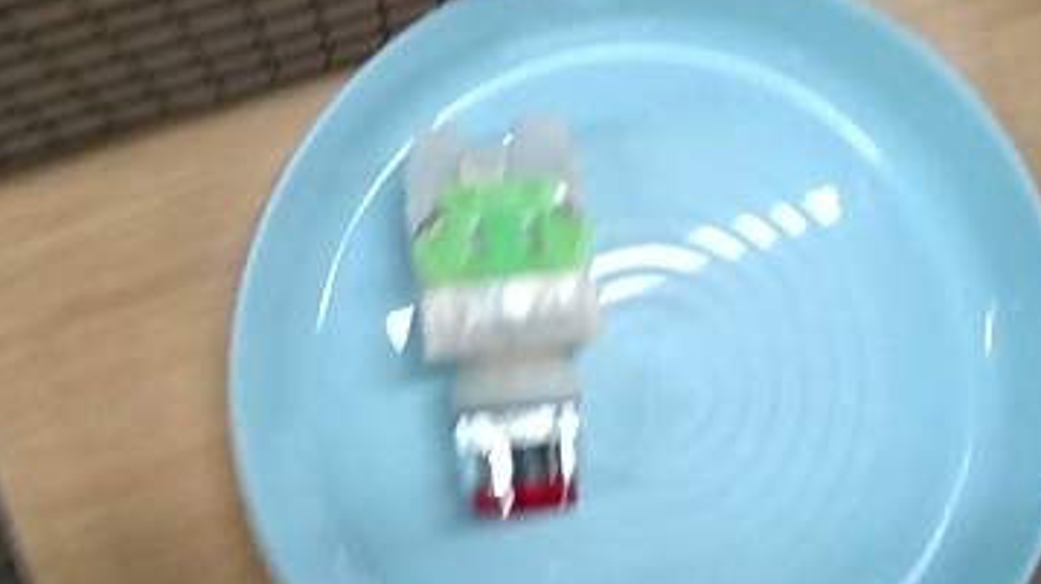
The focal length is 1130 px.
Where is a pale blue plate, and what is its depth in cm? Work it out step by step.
Location: (827, 370)
Endpoints: (278, 195), (1030, 570)
Apparent span = √((1030 − 278)² + (570 − 195)²) = 840 px
Physical span ≈ 18.7 cm
Distance from the camera = focal length × physical span ÷ apparent span = 1130 × 18.7 ÷ 840 = 25.2 cm
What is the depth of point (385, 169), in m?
0.247
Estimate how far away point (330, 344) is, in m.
0.252
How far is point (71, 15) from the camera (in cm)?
21.1
